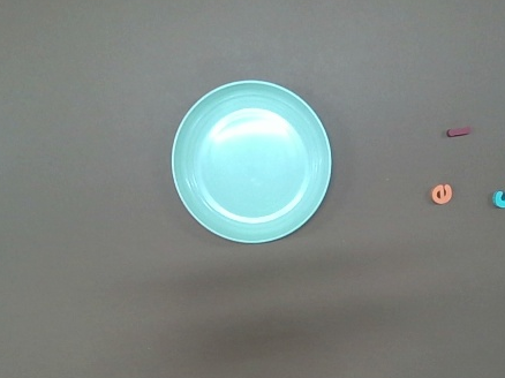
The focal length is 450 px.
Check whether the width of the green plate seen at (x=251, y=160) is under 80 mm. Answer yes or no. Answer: No.
